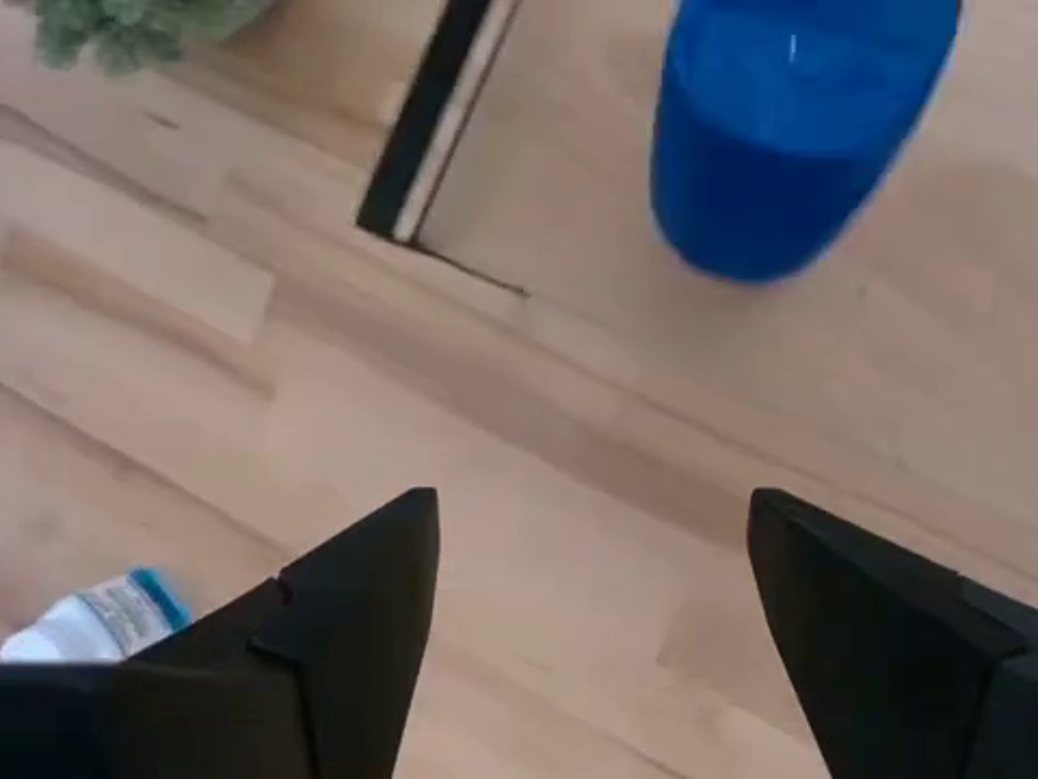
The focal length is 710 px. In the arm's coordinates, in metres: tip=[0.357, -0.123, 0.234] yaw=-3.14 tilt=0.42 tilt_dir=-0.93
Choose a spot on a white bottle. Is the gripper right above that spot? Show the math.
White bottle: pixel (120, 615)
Spot straight below the gripper: (684, 419)
Gap right in the picture ≈ -0.283 m
Gap up in the picture ≈ -0.106 m
Picture right, in the arm's axes = (cos(yaw), sin(yaw)) = (cos(-3.14), sin(-3.14)) = (-1.000, -0.002)
Picture up, in the arm's axes = (-sin(yaw), cos(yaw)) = (0.002, -1.000)
Move = gap right × picture right + gap up × picture up = -0.283 × (-1.000, -0.002) + (-0.106) × (0.002, -1.000) = (0.283, 0.107) m
New position = tip + move = (0.357, -0.123) + (0.283, 0.107) = (0.640, -0.016) m
Distance to move = √(0.283² + 0.107²) = 0.303 m
Lined up (within 0.02 m)? 0.303 ≥ 0.02, so no
